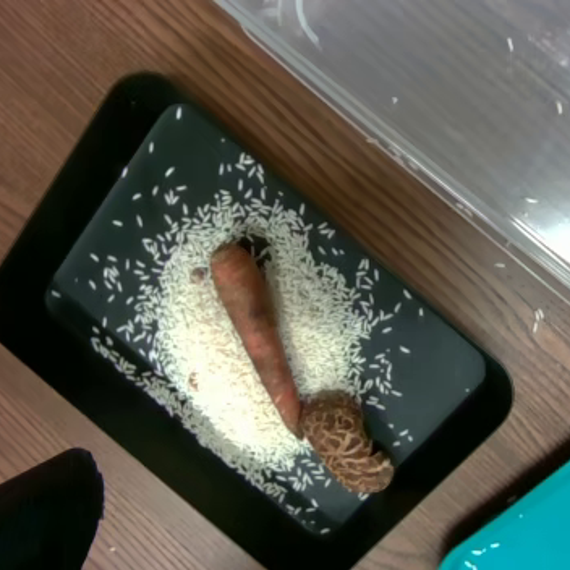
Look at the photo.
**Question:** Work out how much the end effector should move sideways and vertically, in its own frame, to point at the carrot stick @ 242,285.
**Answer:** 63 mm left; 56 mm down.

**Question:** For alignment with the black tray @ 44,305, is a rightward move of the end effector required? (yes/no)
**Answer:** No.

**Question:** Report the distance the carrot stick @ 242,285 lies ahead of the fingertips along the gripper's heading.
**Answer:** 200 mm.

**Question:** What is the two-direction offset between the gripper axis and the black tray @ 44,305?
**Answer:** 204 mm left; 87 mm down.

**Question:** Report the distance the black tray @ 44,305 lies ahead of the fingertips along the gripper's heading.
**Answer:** 236 mm.

